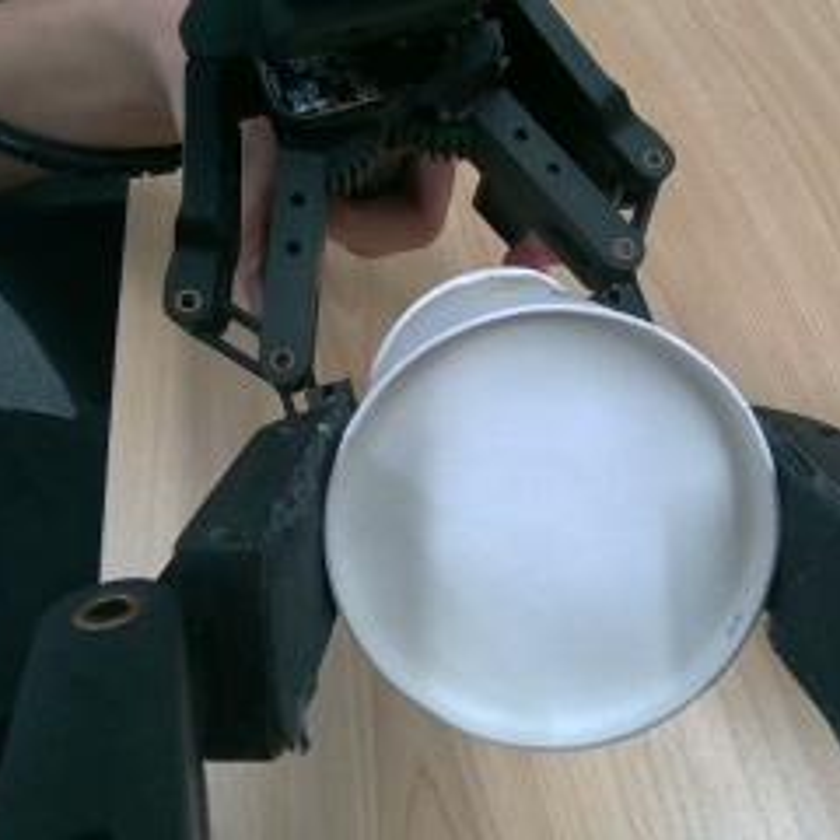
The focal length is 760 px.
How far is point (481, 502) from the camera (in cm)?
8.9
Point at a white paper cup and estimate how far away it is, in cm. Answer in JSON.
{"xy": [554, 516], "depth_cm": 8.9}
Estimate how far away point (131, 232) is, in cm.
35.6
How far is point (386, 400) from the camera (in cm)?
8.9
